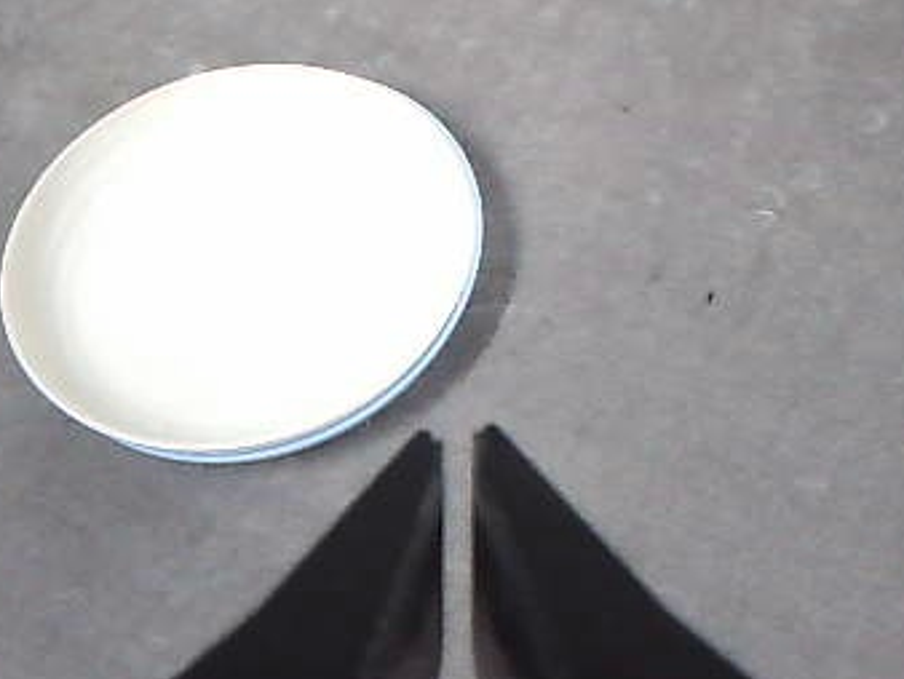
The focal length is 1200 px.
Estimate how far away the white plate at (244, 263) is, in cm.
54.5
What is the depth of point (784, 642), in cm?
41.8
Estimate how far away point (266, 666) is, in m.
0.08
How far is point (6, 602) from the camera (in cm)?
47.2
